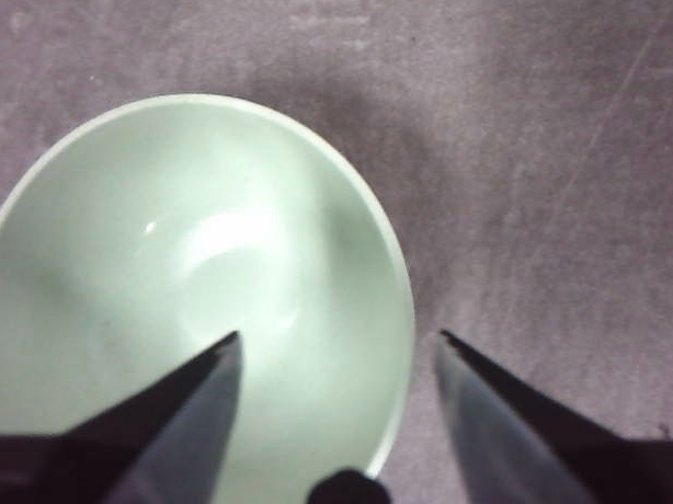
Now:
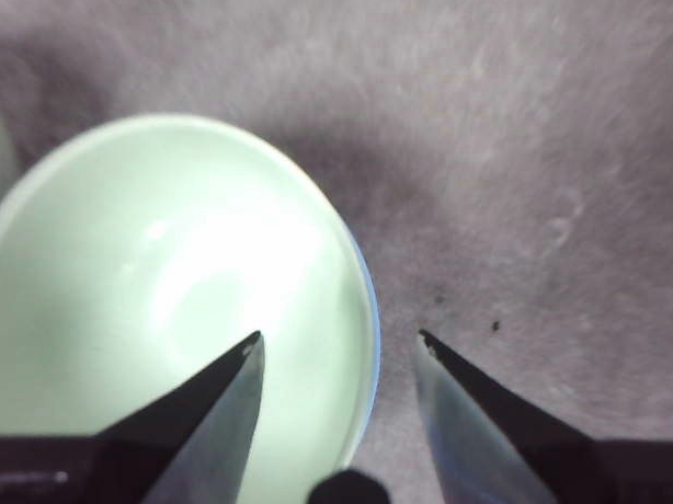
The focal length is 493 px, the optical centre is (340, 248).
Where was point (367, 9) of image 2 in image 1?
out of view
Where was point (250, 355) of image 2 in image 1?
on the gripper
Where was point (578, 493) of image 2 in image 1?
on the gripper
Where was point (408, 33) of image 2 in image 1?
out of view
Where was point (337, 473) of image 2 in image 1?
on the gripper
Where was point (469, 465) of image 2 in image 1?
on the gripper
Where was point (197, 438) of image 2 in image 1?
on the gripper
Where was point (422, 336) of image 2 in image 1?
on the gripper
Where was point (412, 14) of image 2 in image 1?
out of view
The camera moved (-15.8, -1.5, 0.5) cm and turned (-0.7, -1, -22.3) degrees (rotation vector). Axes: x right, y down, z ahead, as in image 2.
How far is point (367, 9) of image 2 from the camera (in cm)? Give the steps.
Match in image 1: out of view, so can't triangulate
Depth: about 22.4 cm
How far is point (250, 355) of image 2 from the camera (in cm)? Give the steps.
Match in image 1: it moves with the camera, so can't triangulate
Depth: about 11.2 cm
